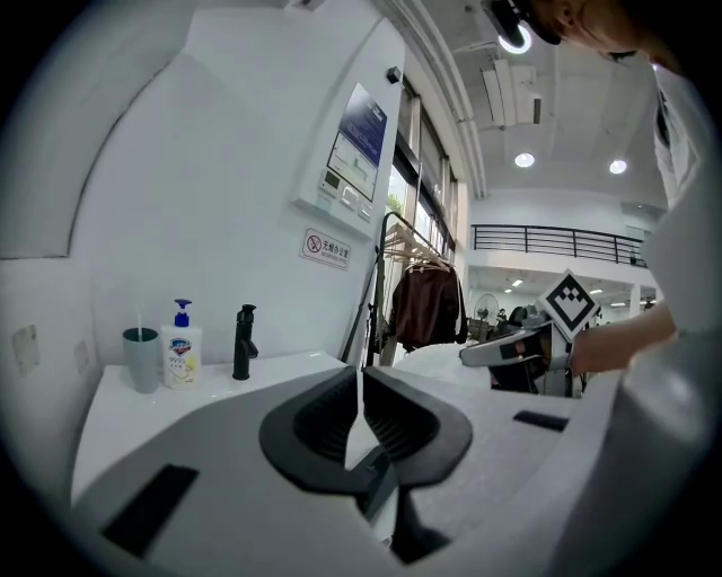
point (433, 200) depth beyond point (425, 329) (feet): 3.5
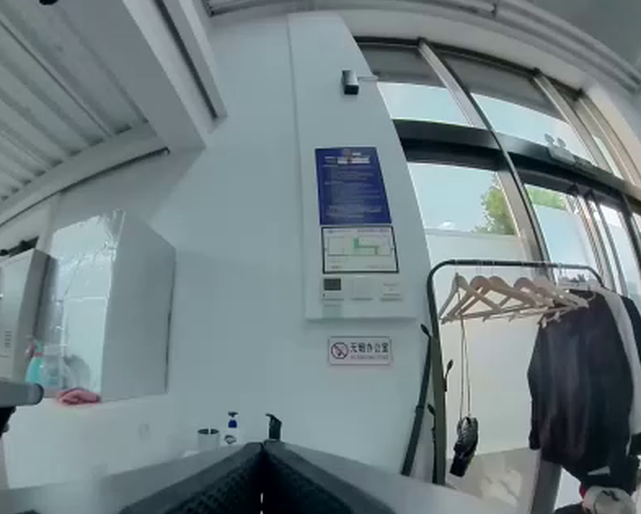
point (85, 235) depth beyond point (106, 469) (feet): 1.2
